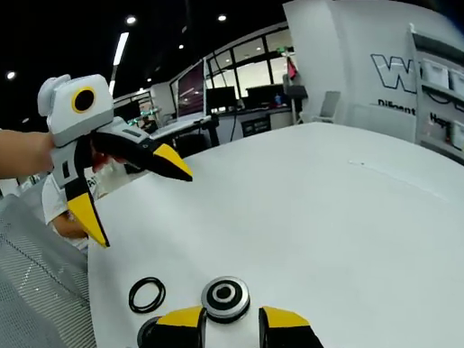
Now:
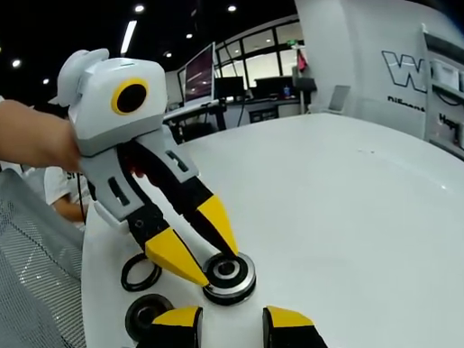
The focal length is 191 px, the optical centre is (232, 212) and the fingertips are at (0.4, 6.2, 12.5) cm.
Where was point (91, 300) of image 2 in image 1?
[102, 322]
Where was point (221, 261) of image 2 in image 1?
[218, 285]
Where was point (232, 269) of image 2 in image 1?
[228, 292]
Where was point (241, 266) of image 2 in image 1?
[236, 290]
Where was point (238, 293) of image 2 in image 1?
[235, 313]
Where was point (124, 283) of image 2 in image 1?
[132, 305]
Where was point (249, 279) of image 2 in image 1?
[244, 299]
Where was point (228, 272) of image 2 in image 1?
[225, 296]
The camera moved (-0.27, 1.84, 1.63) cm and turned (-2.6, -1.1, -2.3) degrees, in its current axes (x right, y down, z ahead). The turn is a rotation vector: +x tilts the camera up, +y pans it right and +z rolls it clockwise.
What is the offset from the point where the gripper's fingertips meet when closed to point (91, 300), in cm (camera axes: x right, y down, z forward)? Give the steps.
In image 1: (102, 322)
Lens distortion: too large to triangulate
Depth by eye ~ 14.0 cm
Right of the camera ~ -14.4 cm
Down from the camera ~ 9.0 cm
Offset = (right, down, depth) - fingertips = (-14.4, 9.0, 14.0) - (0.4, 6.2, 12.5) = (-14.8, 2.8, 1.5) cm
Would the fingertips close on that exact spot? no
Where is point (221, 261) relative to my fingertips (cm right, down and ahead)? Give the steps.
In image 1: (218, 285)
Lens distortion: too large to triangulate
Depth by eye ~ 14.6 cm
Right of the camera = (x - centre x) * depth / focal length = (221 - 232) * 14.6 / 191 = -0.8 cm
Down from the camera = (y - centre y) * depth / focal length = (261 - 212) * 14.6 / 191 = 3.7 cm
Offset = (right, down, depth) - fingertips = (-0.8, 3.7, 14.6) - (0.4, 6.2, 12.5) = (-1.2, -2.5, 2.1) cm
Would the fingertips close on that exact spot? no
